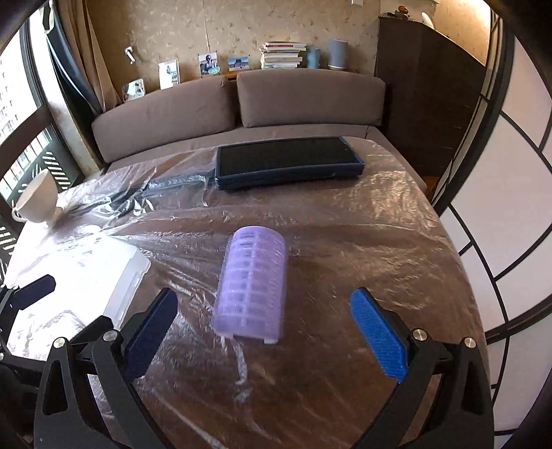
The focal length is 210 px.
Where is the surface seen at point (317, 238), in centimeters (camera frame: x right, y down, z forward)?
(4.0, 0.5, 16.6)

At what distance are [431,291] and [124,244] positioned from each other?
252 millimetres

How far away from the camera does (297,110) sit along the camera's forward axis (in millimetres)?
1081

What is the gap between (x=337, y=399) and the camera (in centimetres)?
9.6

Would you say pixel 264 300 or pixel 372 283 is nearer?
pixel 264 300

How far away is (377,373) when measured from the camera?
10.2 cm

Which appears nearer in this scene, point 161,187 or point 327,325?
point 327,325

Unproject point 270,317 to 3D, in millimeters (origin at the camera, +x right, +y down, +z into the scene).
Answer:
(2, 44, 105)

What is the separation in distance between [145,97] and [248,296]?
131.8 cm

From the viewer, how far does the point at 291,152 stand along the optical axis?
20.9 centimetres

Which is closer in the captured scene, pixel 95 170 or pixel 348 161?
pixel 348 161

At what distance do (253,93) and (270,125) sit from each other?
0.24 metres

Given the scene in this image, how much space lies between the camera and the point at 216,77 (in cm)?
91.8

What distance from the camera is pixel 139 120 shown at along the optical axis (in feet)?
3.15

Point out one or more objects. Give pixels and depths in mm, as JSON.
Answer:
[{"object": "lilac hair roller", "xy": [252, 287], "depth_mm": 111}]

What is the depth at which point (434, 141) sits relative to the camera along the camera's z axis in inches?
43.06

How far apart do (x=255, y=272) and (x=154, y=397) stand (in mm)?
117

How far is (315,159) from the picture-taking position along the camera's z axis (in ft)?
0.66
